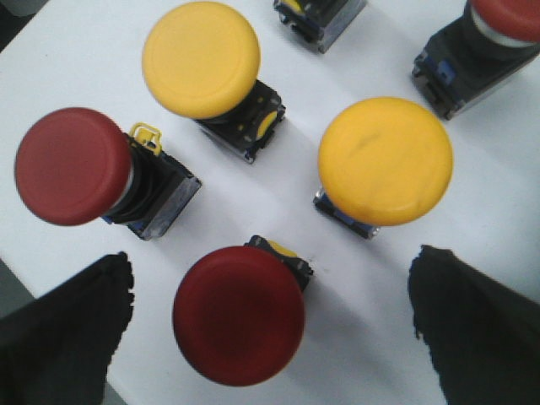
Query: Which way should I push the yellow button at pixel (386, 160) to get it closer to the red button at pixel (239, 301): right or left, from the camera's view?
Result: Left.
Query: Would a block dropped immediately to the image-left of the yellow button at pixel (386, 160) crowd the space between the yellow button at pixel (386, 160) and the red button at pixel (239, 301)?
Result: Yes.
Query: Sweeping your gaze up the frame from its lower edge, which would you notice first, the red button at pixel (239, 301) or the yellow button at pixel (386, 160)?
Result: The red button.
